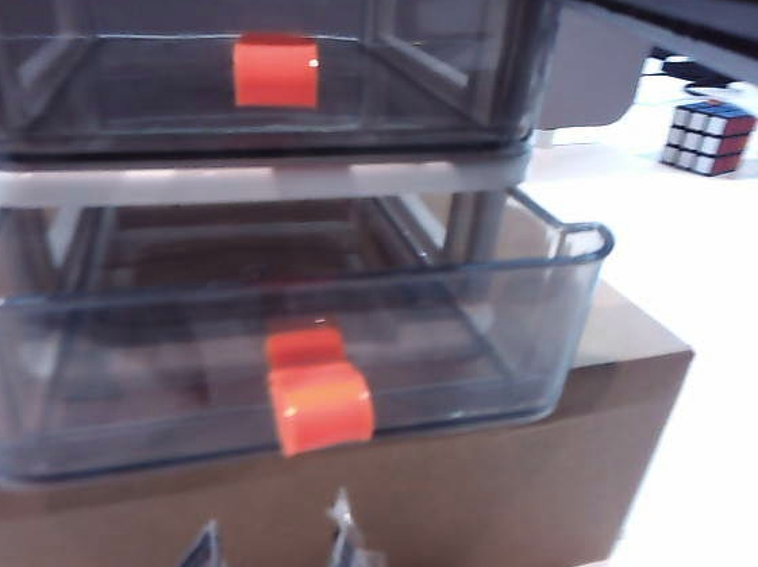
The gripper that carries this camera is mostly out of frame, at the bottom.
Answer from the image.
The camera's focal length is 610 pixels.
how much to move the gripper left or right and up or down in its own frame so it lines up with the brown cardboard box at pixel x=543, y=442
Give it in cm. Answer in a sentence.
Move 6.8 centimeters right and 3.9 centimeters down.
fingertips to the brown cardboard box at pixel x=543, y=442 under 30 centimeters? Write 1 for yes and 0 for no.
1
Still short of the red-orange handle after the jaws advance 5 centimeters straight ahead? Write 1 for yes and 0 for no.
0
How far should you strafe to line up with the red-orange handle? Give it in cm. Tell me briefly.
Just about 0.6 centimeters right.
